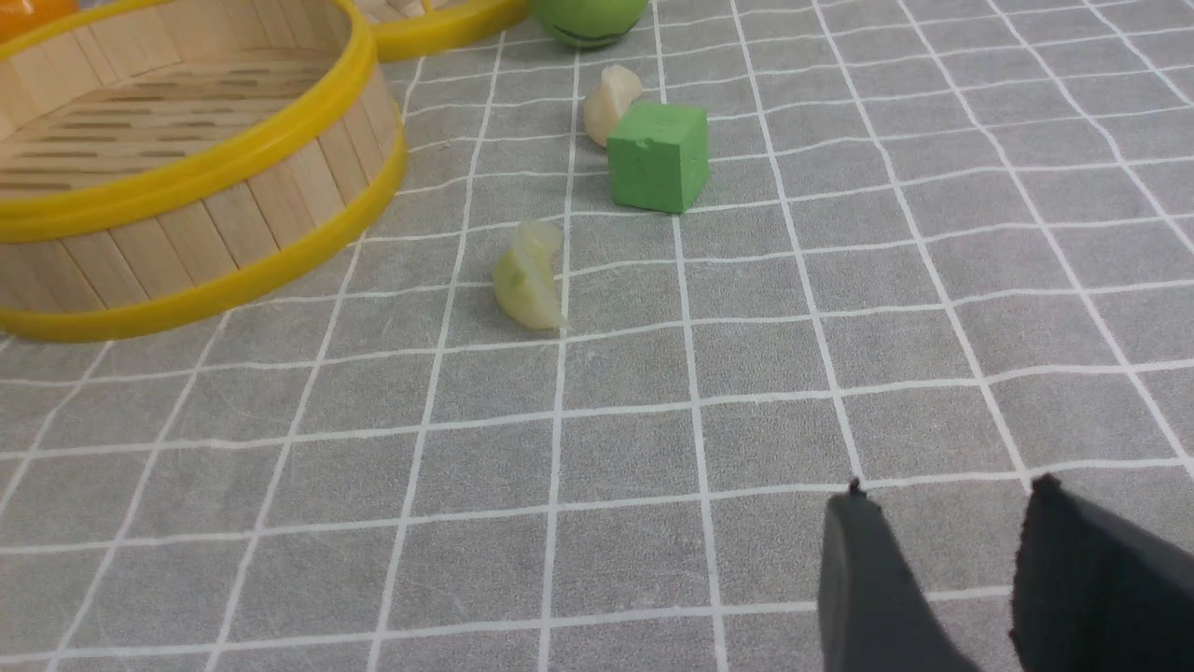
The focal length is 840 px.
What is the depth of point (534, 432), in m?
0.30
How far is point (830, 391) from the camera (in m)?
0.29
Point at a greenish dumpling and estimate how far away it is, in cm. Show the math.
Pixel: (529, 276)
Endpoints: (493, 277), (554, 275)
Apparent size = √((554 - 493)² + (277 - 275)²) = 61 px
Physical size ≈ 2.5 cm
Depth = focal length × physical size / apparent size = 840 × 2.5 / 61 = 34.4 cm
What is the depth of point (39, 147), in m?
0.44
